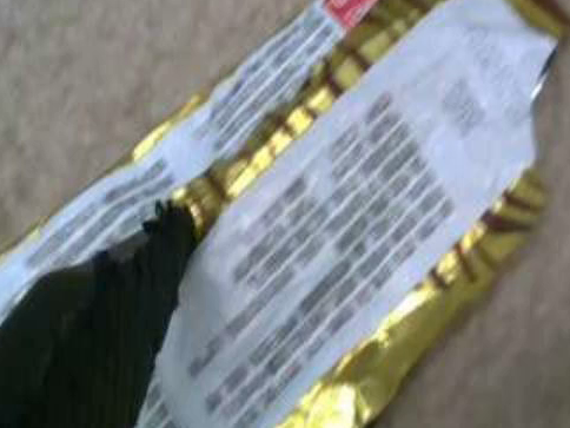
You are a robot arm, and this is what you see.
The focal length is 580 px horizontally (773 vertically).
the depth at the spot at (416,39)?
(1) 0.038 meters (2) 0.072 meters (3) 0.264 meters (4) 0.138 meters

(4)

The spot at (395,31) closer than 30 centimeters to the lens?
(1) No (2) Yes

(2)

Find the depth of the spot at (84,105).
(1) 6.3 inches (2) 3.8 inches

(1)

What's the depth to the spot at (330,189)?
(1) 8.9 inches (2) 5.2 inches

(2)

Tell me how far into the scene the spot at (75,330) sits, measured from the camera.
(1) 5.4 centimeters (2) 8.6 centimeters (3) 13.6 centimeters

(2)

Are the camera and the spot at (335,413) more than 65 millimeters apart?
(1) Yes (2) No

(1)

